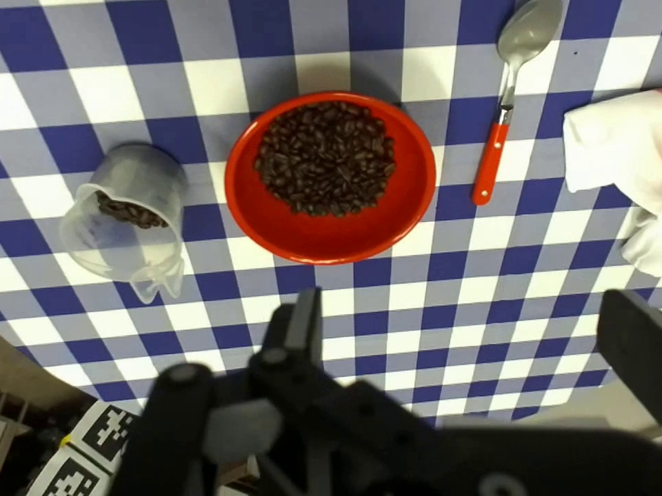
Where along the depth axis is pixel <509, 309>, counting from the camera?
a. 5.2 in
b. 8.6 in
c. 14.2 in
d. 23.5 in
d
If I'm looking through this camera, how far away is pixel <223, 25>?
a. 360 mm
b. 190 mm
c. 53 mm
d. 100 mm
a
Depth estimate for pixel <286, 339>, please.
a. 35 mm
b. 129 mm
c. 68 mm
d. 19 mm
b
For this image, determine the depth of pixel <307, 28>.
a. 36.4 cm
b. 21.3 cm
a
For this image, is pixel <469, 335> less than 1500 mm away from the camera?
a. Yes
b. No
a
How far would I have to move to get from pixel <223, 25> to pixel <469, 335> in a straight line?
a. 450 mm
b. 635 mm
a
